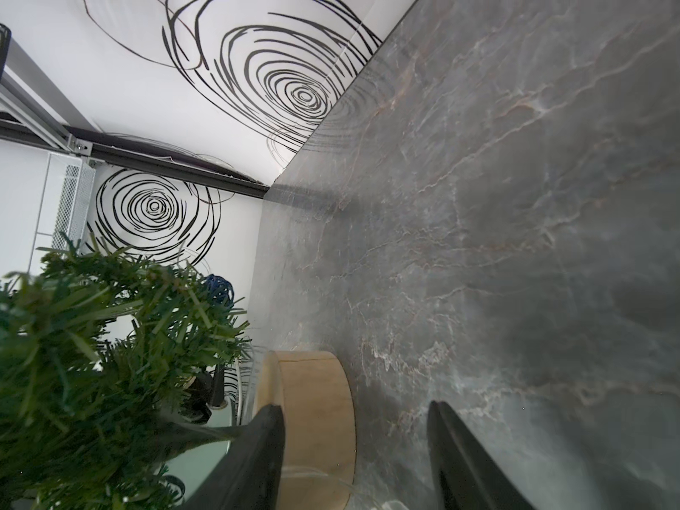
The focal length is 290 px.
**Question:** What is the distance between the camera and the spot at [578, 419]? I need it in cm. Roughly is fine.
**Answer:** roughly 8 cm

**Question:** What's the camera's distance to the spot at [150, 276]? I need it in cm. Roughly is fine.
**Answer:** roughly 13 cm

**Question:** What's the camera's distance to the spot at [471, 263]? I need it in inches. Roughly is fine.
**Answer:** roughly 5 in

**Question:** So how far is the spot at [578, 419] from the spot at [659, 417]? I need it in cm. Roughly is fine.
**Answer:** roughly 2 cm

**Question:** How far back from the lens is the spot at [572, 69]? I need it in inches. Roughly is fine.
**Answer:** roughly 4 in

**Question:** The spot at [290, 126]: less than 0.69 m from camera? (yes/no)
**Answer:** yes

